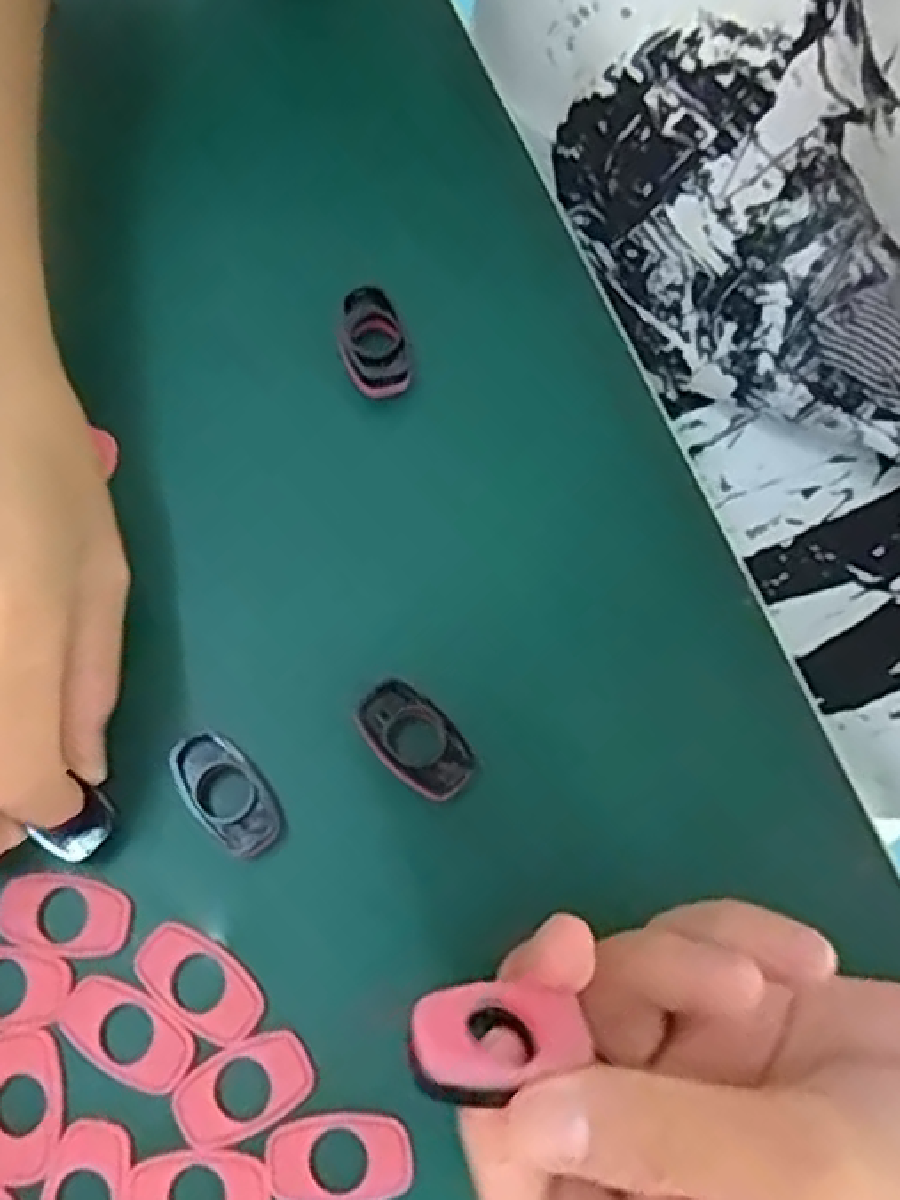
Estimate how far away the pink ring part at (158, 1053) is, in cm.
23.5
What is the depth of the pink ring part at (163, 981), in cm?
23.9
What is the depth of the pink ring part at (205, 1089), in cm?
23.1
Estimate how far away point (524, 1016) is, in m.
0.181
